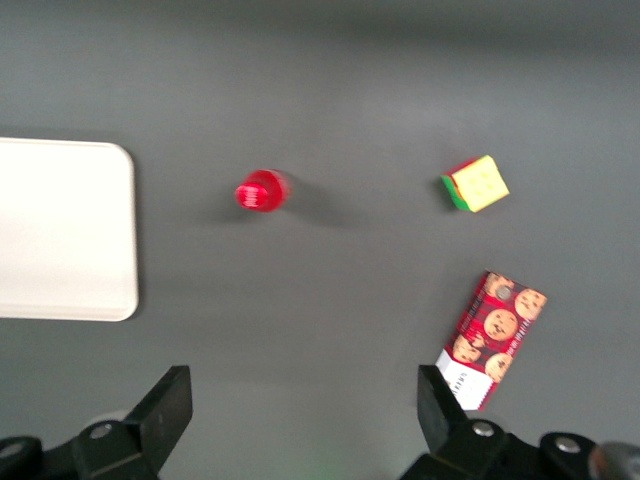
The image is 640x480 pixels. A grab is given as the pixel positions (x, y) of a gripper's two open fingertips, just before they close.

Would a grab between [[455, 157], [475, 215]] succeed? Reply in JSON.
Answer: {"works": true}

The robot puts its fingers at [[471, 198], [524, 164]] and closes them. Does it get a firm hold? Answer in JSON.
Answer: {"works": false, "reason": "finger_hits_object"}

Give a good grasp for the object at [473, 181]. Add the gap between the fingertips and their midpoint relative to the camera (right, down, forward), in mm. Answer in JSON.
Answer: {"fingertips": [[467, 152], [476, 213]], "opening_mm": 87, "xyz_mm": [207, -80, 541]}

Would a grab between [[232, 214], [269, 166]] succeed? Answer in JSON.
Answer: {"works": true}

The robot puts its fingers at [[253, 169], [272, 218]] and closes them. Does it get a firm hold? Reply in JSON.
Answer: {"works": true}

